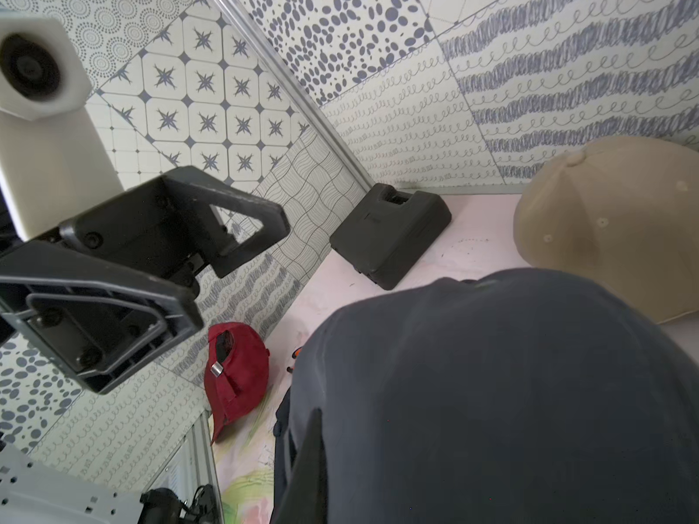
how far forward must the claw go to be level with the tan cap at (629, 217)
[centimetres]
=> 18.6
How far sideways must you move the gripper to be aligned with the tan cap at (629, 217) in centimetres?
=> 26.9 to the right
